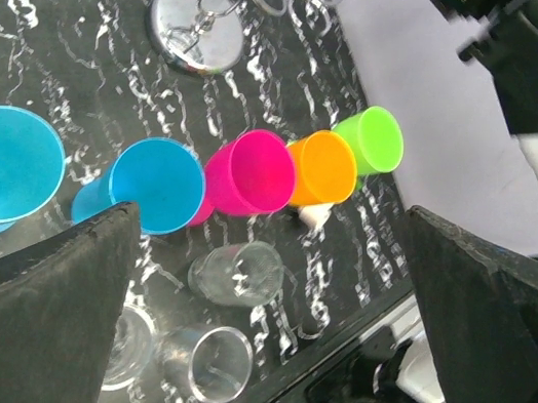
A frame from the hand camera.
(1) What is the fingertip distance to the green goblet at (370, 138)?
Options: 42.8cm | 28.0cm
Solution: 42.8cm
